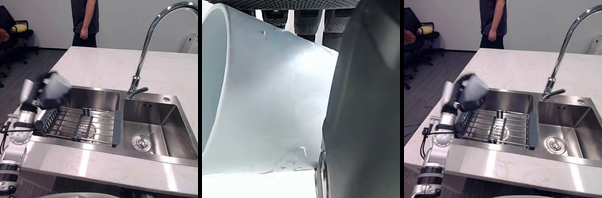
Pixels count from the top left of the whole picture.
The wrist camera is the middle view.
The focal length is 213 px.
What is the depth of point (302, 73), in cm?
8.8
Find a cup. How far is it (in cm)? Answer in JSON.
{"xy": [251, 114], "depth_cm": 7.6}
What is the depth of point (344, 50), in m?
0.062
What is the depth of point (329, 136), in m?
0.072
